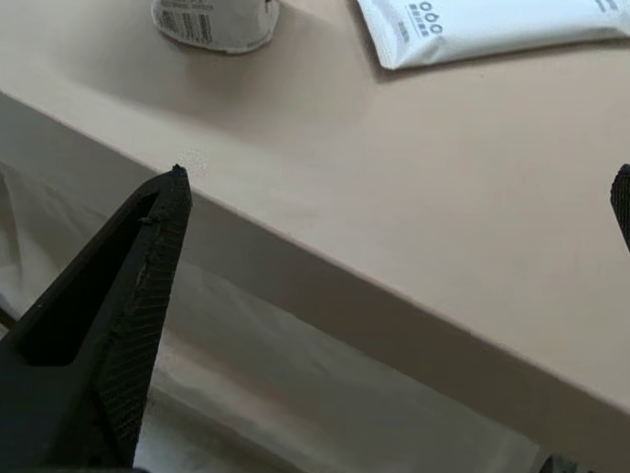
Q: What's the distance from my viewpoint to the spot at pixel (193,132)? Tell me briefly.
A: Its depth is about 7.8 inches.
Q: Say whether the spot at pixel (517,323) is located less than 3.9 inches from the camera that shot this. Answer yes or no.
A: No
Q: Give me the depth of the spot at pixel (521,284). Tell me briefly.
A: The depth is 7.0 inches.
Q: How long would a straight line from the spot at pixel (52,11) to the spot at pixel (517,323) be? Tell me briefly.
A: Approximately 7.6 inches.
Q: distance the spot at pixel (447,277) and the spot at pixel (193,132)
Tell me briefly.
A: I'd say 3.7 inches.
